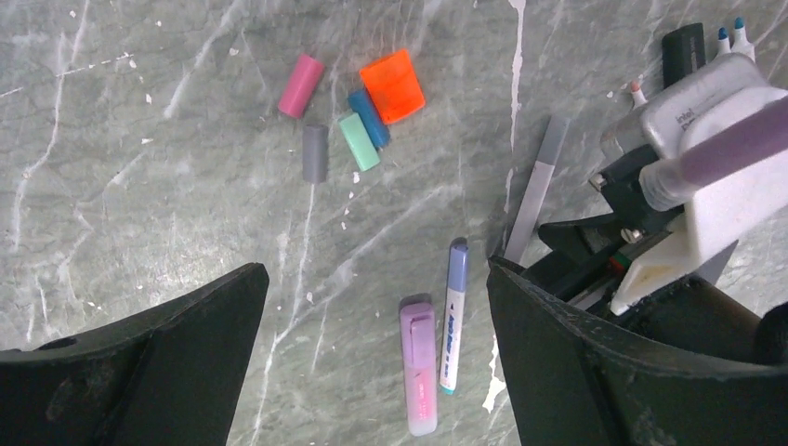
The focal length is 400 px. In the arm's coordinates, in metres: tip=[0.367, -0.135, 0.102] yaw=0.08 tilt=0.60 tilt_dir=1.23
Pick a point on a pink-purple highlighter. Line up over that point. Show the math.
Pink-purple highlighter: pixel (417, 313)
Where the gripper would land: (340, 200)
Offset right in the picture ≈ 0.047 m
Offset up in the picture ≈ -0.079 m
Picture right, in the arm's axes = (cos(yaw), sin(yaw)) = (cos(0.08), sin(0.08)) = (0.997, 0.080)
Picture up, in the arm's axes = (-sin(yaw), cos(yaw)) = (-0.080, 0.997)
Move = offset right × picture right + offset up × picture up = 0.047 × (0.997, 0.080) + (-0.079) × (-0.080, 0.997) = (0.053, -0.075) m
New position = tip + move = (0.367, -0.135) + (0.053, -0.075) = (0.420, -0.210) m
Distance to move = √(0.053² + (-0.075)²) = 0.092 m
Lined up already (within 0.02 m)? 0.092 ≥ 0.02, so no
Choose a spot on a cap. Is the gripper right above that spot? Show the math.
Cap: pixel (389, 78)
Where the gripper would land: (340, 200)
Offset right in the picture ≈ 0.026 m
Offset up in the picture ≈ 0.068 m
Picture right, in the arm's axes = (cos(yaw), sin(yaw)) = (cos(0.08), sin(0.08)) = (0.997, 0.080)
Picture up, in the arm's axes = (-sin(yaw), cos(yaw)) = (-0.080, 0.997)
Move = offset right × picture right + offset up × picture up = 0.026 × (0.997, 0.080) + 0.068 × (-0.080, 0.997) = (0.020, 0.070) m
New position = tip + move = (0.367, -0.135) + (0.020, 0.070) = (0.387, -0.065) m
Distance to move = √(0.020² + 0.070²) = 0.073 m
Lined up (within 0.02 m)? 0.073 ≥ 0.02, so no
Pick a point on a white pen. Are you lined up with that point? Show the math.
White pen: pixel (458, 255)
Where the gripper would land: (340, 200)
Offset right in the picture ≈ 0.075 m
Offset up in the picture ≈ -0.040 m
Picture right, in the arm's axes = (cos(yaw), sin(yaw)) = (cos(0.08), sin(0.08)) = (0.997, 0.080)
Picture up, in the arm's axes = (-sin(yaw), cos(yaw)) = (-0.080, 0.997)
Move = offset right × picture right + offset up × picture up = 0.075 × (0.997, 0.080) + (-0.040) × (-0.080, 0.997) = (0.078, -0.034) m
New position = tip + move = (0.367, -0.135) + (0.078, -0.034) = (0.445, -0.169) m
Distance to move = √(0.078² + (-0.034)²) = 0.085 m
Lined up (within 0.02 m)? 0.085 ≥ 0.02, so no
